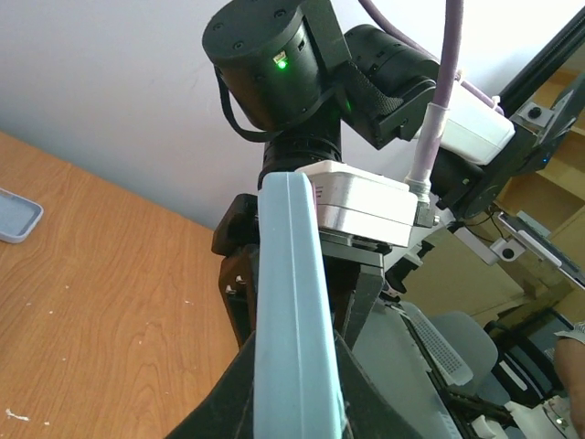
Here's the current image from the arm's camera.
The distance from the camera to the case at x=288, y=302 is 6.9 cm.
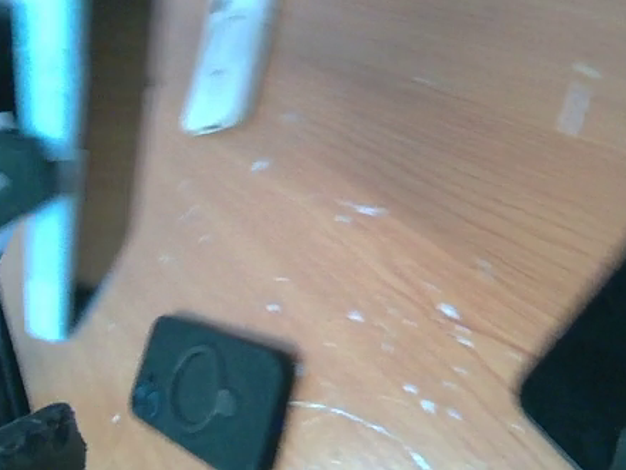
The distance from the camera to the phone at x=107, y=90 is 16.1 cm.
